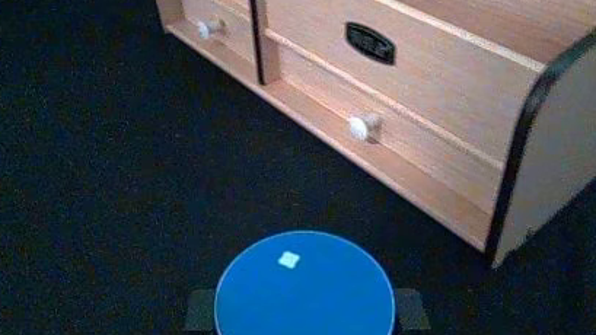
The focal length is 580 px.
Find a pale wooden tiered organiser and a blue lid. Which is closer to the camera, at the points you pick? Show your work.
Pale wooden tiered organiser: at (558, 95), depth ≈ 19.0 cm
Blue lid: at (305, 299), depth ≈ 14.8 cm
Depths: 14.8 < 19.0
Closer to the camera: blue lid
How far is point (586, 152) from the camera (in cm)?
24.2
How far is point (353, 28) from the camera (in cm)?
26.0
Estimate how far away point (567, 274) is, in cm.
23.3
